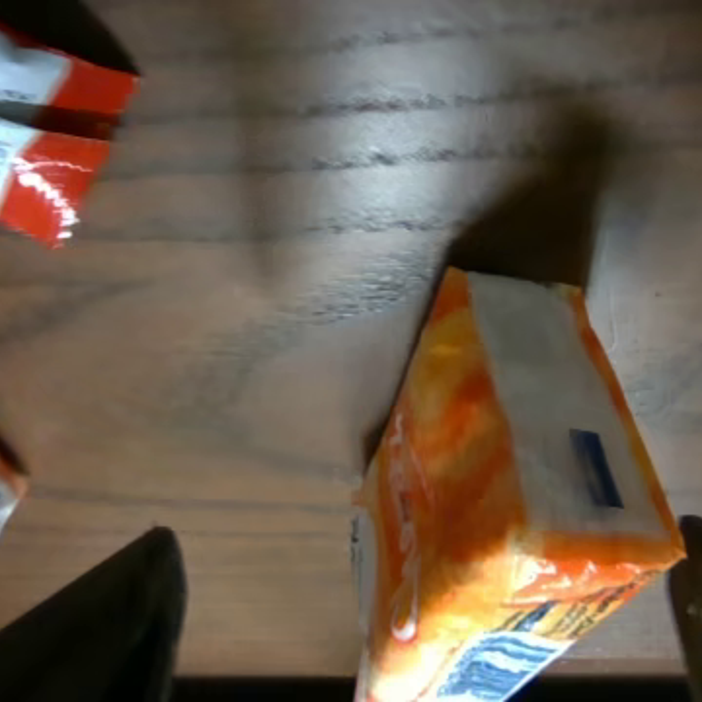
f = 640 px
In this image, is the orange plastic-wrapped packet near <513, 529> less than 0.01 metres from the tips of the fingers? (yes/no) no
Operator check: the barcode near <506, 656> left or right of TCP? right
